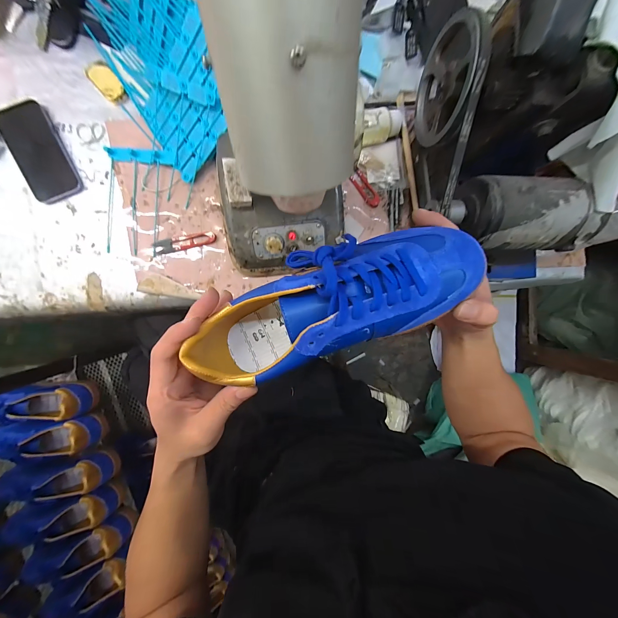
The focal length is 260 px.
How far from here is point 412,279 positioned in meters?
0.20

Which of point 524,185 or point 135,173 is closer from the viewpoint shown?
point 524,185

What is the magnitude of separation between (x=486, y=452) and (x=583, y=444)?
1005 millimetres

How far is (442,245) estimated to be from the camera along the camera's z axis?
0.686 ft

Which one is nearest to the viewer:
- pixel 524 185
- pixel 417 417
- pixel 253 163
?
pixel 253 163

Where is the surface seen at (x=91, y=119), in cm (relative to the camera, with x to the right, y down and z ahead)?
(-35.1, -30.5, 41.9)

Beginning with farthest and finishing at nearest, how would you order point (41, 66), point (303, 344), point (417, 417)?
point (417, 417)
point (41, 66)
point (303, 344)

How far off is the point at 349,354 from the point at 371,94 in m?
0.94

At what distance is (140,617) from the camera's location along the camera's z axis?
287mm

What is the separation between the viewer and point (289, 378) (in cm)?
45.8

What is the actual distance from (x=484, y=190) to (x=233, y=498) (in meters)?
0.60

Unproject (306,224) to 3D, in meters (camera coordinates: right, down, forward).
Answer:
(-0.004, -0.125, 0.384)

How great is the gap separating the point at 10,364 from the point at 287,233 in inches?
56.67

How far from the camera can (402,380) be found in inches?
47.91

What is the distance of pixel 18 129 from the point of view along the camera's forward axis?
404 mm

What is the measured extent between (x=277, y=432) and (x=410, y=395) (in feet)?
3.14

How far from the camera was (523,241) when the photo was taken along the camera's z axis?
0.32m

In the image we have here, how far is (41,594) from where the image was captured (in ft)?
2.11

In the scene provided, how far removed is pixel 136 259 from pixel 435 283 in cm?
45.0

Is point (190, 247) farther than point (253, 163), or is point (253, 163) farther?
point (190, 247)

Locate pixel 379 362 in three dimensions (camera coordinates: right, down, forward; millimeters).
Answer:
(332, 249, 1214)

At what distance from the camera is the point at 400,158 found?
44.9 centimetres

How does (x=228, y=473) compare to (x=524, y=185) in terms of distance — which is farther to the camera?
(x=228, y=473)
